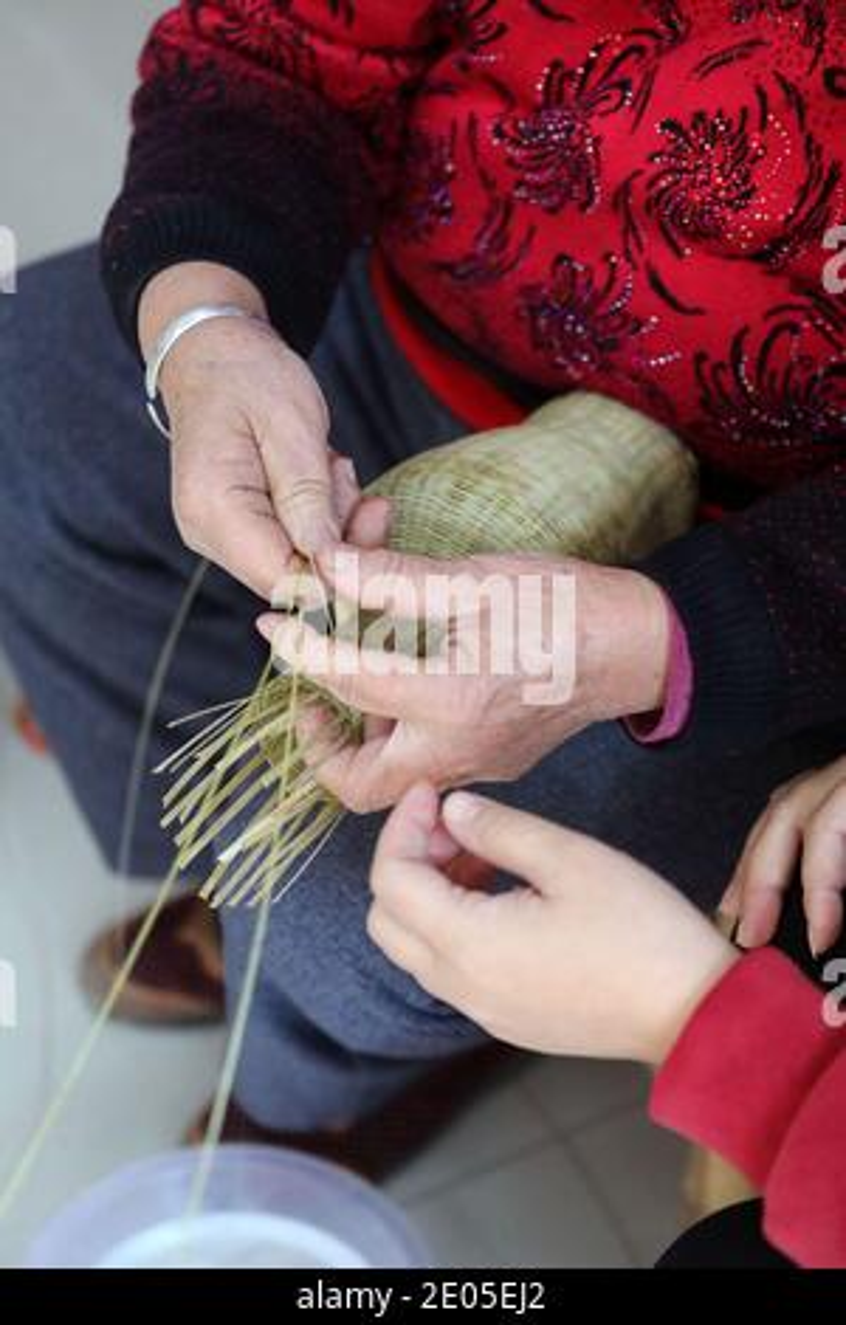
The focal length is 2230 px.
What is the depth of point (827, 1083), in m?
0.96
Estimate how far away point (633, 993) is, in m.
1.01
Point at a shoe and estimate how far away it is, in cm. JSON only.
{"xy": [382, 1126], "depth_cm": 151.2}
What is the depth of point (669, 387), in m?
1.19
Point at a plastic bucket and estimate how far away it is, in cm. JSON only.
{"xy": [229, 1219], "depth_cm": 142.5}
